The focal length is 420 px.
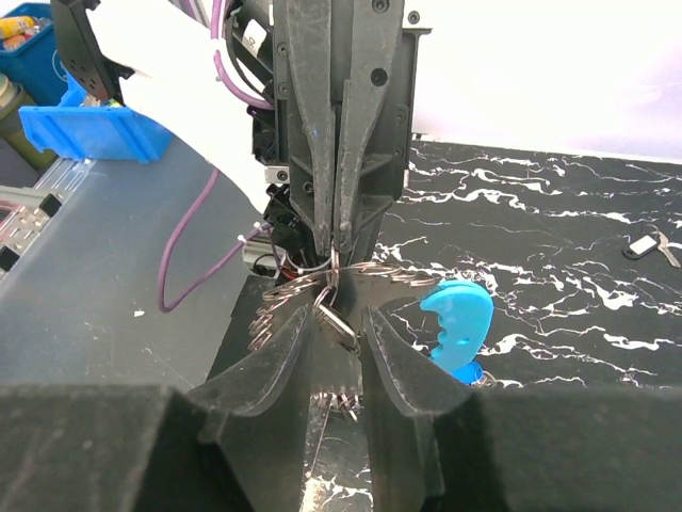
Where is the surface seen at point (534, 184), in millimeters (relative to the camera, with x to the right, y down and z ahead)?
(272, -107, 586)

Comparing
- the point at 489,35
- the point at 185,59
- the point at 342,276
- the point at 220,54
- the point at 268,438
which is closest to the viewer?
the point at 268,438

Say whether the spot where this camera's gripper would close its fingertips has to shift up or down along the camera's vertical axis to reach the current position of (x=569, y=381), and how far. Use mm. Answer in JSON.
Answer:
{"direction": "down", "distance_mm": 107}

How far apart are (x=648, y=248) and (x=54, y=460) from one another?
0.619 m

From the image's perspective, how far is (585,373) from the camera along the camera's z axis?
435 millimetres

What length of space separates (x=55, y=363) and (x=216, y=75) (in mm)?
423

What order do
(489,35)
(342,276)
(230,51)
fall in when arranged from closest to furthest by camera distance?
(342,276) → (230,51) → (489,35)

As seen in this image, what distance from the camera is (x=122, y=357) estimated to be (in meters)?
0.517

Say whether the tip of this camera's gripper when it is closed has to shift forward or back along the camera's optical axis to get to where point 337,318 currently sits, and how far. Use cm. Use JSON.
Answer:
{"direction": "forward", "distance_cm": 2.8}

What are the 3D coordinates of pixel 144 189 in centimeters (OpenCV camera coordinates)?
(-32.5, -11.7, 68.6)

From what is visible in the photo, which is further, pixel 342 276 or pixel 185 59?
pixel 185 59

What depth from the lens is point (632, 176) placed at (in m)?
0.571

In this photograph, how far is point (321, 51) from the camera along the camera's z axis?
0.182m

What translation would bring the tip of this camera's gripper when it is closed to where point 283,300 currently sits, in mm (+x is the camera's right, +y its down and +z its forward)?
(-25, -1, 45)

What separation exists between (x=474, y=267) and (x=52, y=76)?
7.163ft

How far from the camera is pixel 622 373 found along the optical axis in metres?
0.430

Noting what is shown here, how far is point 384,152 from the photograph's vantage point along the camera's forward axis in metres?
0.209

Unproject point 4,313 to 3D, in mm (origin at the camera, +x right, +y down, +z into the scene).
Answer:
(-474, 74, 582)

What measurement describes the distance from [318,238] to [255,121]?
0.218 metres

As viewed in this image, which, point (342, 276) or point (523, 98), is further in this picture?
point (523, 98)

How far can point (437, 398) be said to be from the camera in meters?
0.071

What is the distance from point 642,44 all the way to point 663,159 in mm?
164

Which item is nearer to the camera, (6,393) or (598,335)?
(6,393)

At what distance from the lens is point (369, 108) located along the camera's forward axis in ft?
0.574

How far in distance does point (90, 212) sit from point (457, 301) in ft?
2.227

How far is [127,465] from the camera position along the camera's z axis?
0.030 m

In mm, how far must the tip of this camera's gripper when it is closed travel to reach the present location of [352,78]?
102
